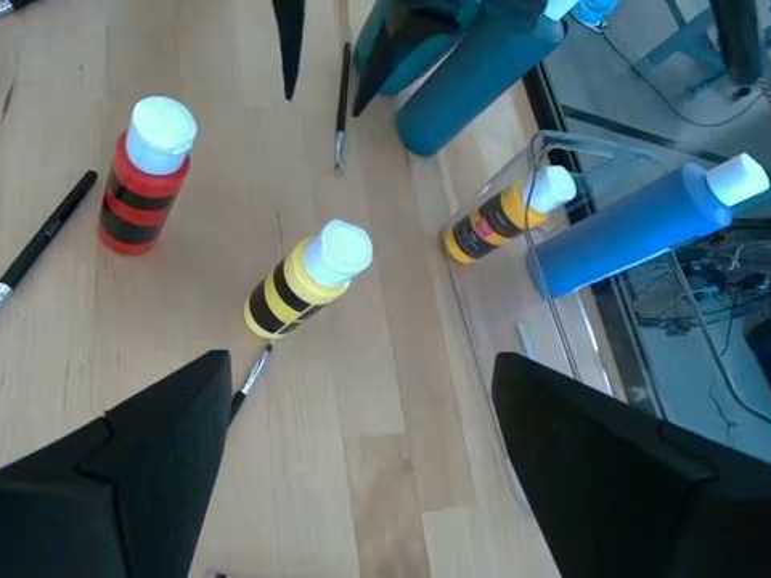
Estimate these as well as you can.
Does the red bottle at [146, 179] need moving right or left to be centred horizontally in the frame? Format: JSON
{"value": "right"}
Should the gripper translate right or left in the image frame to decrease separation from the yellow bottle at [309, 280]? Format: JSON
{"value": "left"}
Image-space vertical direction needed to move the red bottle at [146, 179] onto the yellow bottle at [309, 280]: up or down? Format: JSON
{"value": "down"}
